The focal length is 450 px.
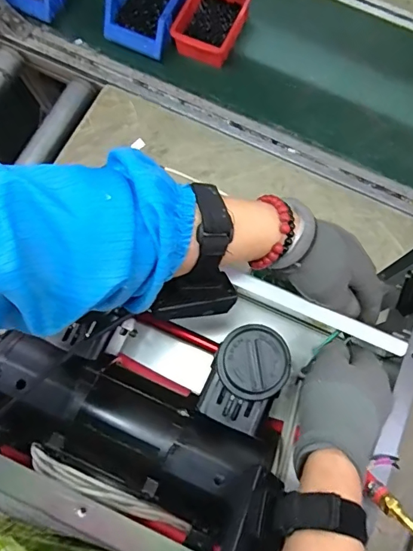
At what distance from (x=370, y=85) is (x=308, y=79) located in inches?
4.12

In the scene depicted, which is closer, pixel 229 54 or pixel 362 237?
pixel 362 237

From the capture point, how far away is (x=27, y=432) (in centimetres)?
47.6

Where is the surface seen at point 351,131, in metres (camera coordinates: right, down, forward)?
(0.244, -0.243, 0.722)

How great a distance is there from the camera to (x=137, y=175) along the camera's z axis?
293mm

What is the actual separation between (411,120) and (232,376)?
1.873ft

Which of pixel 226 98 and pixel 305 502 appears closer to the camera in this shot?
pixel 305 502

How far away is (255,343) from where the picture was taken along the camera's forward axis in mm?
391

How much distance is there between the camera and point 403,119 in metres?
0.71

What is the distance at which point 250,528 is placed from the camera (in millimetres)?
336

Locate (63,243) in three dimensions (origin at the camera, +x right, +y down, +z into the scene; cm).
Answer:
(-8.2, -2.0, 26.9)

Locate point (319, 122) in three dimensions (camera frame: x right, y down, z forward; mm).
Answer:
(191, -259, 728)

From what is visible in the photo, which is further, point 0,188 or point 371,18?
point 371,18

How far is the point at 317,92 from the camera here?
727 mm

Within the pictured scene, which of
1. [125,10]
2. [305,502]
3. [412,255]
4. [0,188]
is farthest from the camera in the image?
[125,10]

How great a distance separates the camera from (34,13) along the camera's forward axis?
30.82 inches

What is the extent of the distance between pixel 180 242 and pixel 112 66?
1.974ft

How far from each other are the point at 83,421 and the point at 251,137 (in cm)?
50.9

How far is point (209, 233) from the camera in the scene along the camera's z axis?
322mm

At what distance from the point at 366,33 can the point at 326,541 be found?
0.77 meters

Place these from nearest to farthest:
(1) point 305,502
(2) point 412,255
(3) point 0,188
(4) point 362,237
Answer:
(3) point 0,188 → (1) point 305,502 → (2) point 412,255 → (4) point 362,237

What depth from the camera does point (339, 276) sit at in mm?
373

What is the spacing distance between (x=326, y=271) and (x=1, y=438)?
324 millimetres
